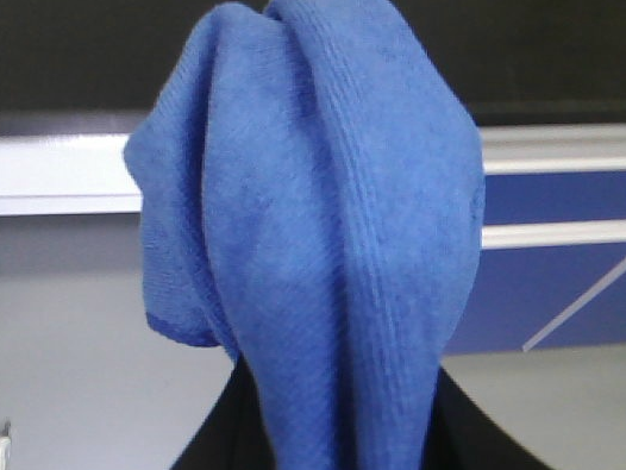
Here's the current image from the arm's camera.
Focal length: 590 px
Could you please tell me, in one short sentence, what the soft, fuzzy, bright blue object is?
It is a blue cloth.
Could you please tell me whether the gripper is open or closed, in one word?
Closed
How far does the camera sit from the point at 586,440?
Around 1090mm
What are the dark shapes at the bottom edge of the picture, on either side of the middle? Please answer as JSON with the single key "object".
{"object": "gripper fingers"}
